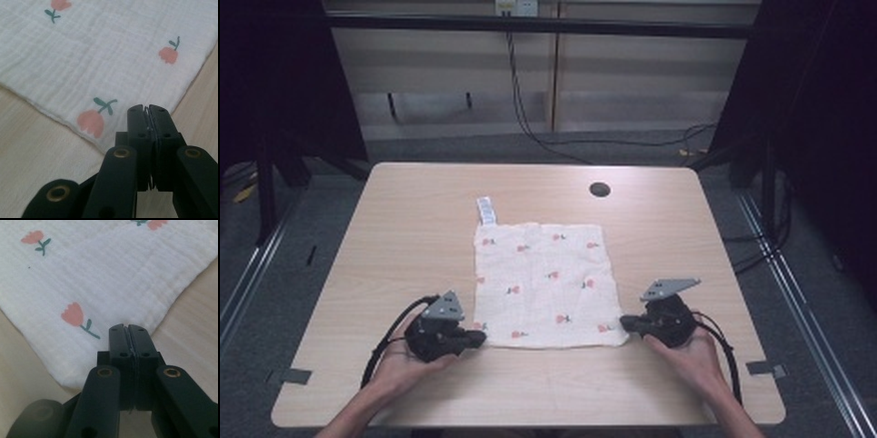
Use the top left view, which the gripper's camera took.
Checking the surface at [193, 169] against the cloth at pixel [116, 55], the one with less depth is the surface at [193, 169].
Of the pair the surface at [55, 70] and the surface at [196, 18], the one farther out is the surface at [196, 18].
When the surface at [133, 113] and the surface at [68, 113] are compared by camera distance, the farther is the surface at [68, 113].
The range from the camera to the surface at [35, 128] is 112 mm.
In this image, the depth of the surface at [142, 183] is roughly 77 mm.
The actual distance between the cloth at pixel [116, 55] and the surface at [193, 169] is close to 99 mm.
